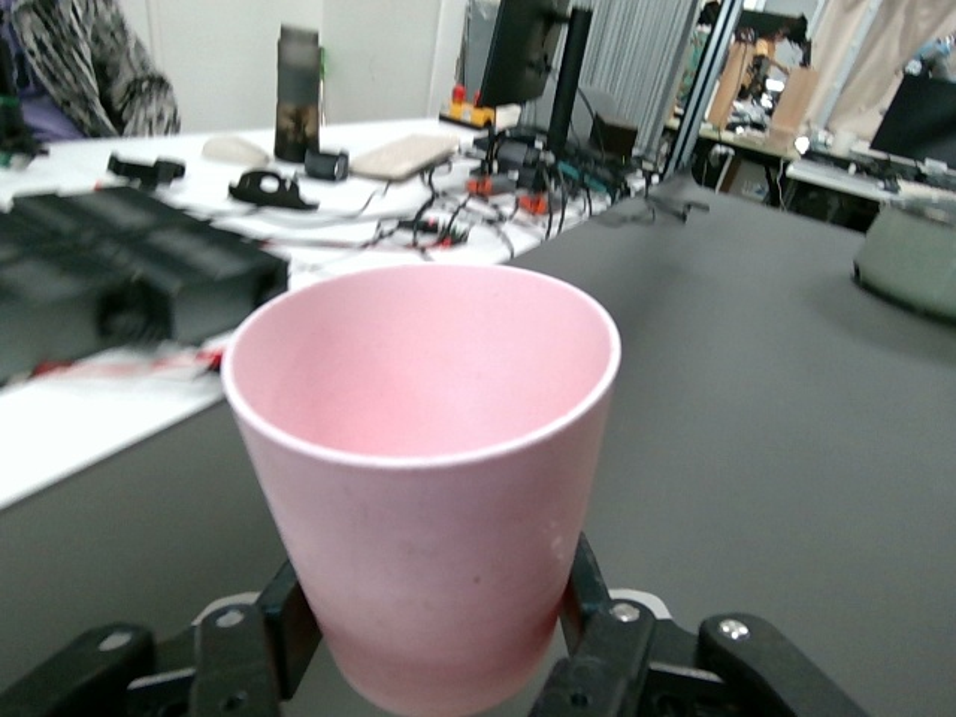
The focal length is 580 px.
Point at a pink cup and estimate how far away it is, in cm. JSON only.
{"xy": [420, 407], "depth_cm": 14.9}
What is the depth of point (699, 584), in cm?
35.1
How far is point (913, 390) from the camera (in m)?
0.65
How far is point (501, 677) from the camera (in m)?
0.12
